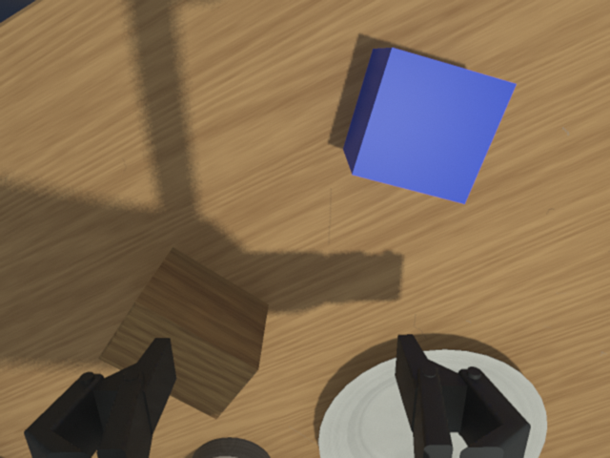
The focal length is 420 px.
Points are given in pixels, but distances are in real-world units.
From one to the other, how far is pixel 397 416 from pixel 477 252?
0.398ft

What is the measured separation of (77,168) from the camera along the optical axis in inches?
8.56

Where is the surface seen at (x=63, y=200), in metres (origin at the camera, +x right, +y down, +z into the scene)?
(-0.128, -0.015, 0.224)

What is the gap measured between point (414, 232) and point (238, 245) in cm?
9.6

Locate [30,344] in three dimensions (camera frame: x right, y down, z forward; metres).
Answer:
(-0.168, 0.071, 0.260)

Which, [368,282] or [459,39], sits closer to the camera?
[459,39]

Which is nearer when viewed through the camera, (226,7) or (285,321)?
(226,7)

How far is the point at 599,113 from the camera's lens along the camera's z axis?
20.5 centimetres

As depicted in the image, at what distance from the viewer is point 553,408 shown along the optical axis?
27.7 centimetres

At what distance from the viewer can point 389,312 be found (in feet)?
0.819

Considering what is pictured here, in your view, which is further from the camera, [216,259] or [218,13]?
[216,259]

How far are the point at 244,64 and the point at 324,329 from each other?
0.503 feet

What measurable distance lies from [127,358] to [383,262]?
0.138 meters

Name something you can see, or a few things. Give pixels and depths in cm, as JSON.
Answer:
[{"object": "plate", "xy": [383, 420], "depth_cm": 27.6}, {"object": "block", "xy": [197, 331], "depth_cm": 19.1}]

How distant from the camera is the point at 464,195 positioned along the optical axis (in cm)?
17.1

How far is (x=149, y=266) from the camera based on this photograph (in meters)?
0.239

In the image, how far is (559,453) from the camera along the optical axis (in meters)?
0.293

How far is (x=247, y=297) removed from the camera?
239mm
